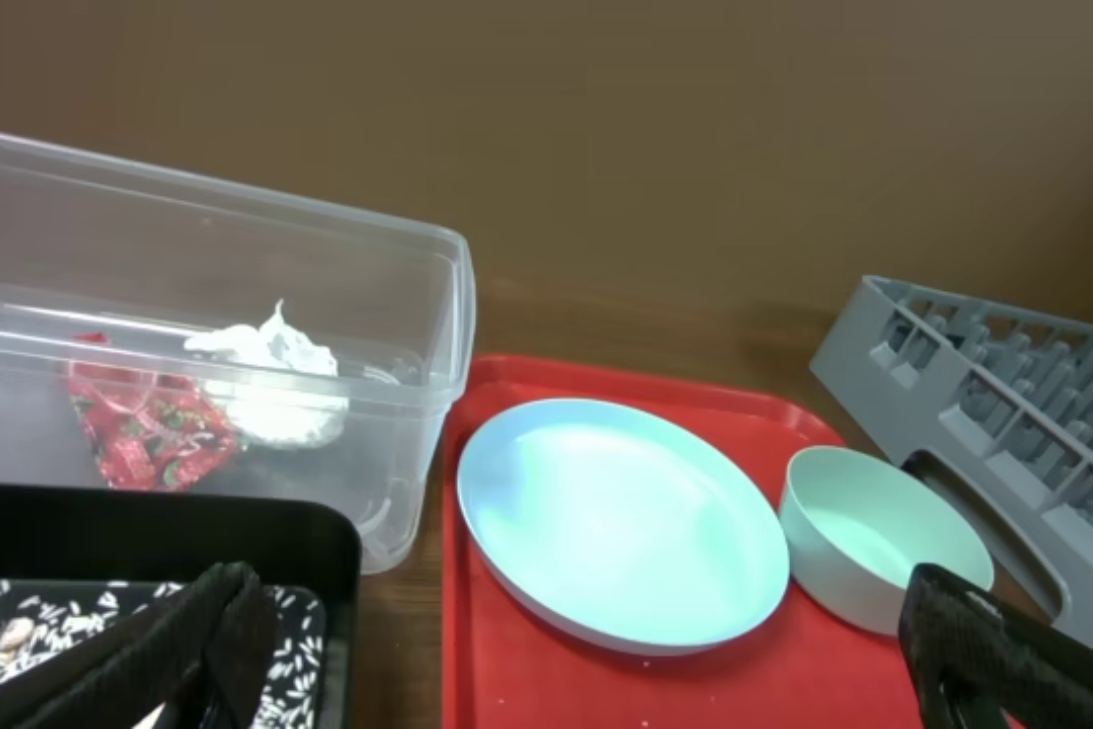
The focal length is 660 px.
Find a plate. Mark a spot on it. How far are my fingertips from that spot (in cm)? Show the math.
Where the fingertips would meet: pixel (581, 598), depth ~ 9.5 cm
Plate: pixel (624, 527), depth ~ 36.8 cm
Forward = object depth - fingertip depth = 36.8 - 9.5 = 27.3 cm
Right of the fingertips ~ 2.1 cm
Down from the fingertips ~ 5.7 cm
Total distance = sqrt(forward**2 + right**2 + down**2) = sqrt(27.3**2 + 2.1**2 + 5.7**2) = 28.0 cm
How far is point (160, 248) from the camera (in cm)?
37.2
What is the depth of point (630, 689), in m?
0.28
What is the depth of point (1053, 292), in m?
0.76
